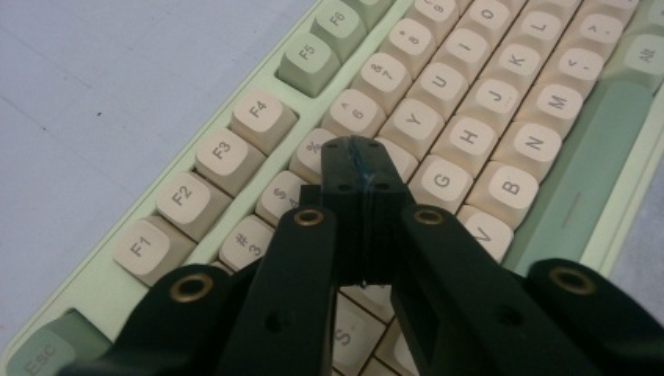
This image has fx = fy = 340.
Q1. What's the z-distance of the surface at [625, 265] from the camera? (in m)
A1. It's 0.123 m away.

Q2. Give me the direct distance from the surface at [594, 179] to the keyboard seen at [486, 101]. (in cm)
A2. Estimated: 4.2 cm.

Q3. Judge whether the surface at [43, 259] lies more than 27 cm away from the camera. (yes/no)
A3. No.

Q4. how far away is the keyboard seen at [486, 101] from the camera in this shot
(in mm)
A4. Close to 118 mm.

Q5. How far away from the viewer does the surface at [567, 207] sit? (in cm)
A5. Close to 10.5 cm.

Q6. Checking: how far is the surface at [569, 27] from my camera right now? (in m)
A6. Close to 0.133 m.

